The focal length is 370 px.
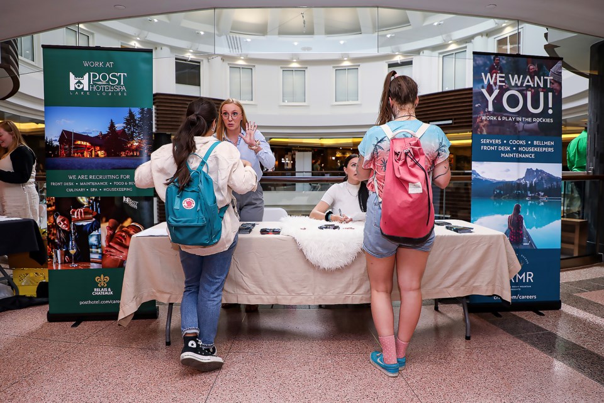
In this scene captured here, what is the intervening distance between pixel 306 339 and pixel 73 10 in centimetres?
372

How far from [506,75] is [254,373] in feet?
9.98

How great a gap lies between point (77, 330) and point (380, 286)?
2.30 metres

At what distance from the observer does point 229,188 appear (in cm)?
211

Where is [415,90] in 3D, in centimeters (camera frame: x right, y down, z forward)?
(63, -62, 208)

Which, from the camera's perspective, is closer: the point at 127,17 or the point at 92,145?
the point at 92,145

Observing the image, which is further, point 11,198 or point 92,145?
point 11,198

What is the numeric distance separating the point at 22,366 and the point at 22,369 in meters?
0.05

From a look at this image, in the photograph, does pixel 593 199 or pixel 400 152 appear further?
pixel 593 199

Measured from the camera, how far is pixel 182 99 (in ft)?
40.7

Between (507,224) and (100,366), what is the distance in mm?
3231

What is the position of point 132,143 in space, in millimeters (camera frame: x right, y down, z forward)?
(-1366, -469, 3014)

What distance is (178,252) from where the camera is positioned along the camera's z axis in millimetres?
2520

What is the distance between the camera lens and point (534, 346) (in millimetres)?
2529

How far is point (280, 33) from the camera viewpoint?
231 inches

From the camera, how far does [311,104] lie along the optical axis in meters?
15.4

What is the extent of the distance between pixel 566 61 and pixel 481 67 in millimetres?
3344

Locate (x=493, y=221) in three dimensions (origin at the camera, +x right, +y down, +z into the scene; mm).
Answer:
(1644, 175, 3211)

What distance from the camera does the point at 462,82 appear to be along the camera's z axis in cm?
1243

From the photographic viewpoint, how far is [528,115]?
3197mm

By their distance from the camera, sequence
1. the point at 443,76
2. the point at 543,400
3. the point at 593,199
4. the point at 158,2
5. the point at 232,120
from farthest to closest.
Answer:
1. the point at 443,76
2. the point at 593,199
3. the point at 158,2
4. the point at 232,120
5. the point at 543,400

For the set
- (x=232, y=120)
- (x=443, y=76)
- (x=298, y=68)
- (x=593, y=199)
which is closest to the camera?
(x=232, y=120)

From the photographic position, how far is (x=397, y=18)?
4902 mm
